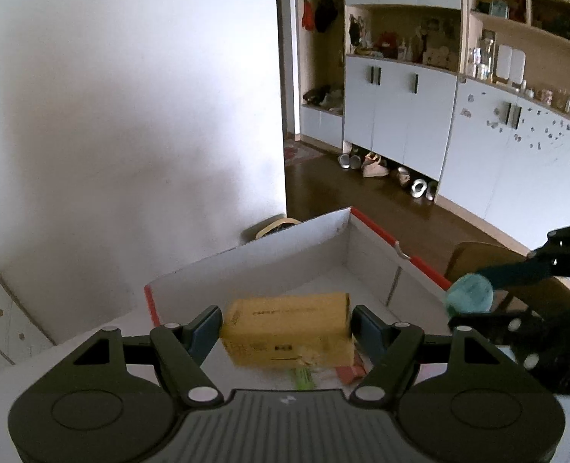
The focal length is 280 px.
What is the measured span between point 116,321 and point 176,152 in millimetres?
703

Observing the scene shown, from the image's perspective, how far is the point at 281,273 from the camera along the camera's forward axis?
1.224 ft

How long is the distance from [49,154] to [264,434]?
3.182 feet

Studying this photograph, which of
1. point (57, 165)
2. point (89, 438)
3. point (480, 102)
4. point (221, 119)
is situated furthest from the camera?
point (480, 102)

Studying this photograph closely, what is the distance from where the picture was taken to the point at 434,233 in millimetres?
1668

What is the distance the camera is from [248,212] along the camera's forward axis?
1248 mm

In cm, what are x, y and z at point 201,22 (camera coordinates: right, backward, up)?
(-27.4, -71.7, 68.5)

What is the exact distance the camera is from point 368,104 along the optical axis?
6.746ft

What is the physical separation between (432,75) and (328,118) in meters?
1.135

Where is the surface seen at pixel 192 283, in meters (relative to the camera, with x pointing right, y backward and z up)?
(-0.104, -0.307, -0.058)

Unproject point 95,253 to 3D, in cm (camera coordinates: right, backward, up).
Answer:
(-70.1, -88.6, -7.7)

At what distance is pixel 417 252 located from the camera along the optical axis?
1.541 m

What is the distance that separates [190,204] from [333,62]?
228.2 centimetres

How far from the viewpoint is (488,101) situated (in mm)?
1250

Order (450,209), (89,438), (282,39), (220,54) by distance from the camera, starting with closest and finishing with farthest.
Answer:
(89,438), (220,54), (450,209), (282,39)

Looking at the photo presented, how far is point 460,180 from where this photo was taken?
1.669m

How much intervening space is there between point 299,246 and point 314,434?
12.62 inches

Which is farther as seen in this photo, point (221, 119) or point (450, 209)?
point (450, 209)

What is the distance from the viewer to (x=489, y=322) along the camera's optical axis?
0.116 metres

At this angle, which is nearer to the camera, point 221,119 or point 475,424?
point 475,424

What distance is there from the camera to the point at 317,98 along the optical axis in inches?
102.17

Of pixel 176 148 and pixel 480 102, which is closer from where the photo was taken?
pixel 176 148

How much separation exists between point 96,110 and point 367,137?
2.036 meters
